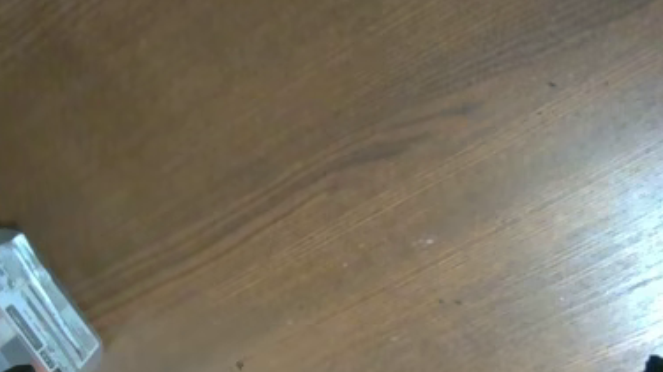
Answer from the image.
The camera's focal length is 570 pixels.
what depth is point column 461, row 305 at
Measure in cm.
37.3 centimetres.
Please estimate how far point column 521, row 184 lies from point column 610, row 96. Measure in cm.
7.2 centimetres.
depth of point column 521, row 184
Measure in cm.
35.3 centimetres.
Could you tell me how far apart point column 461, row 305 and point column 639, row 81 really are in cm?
17.2 centimetres.
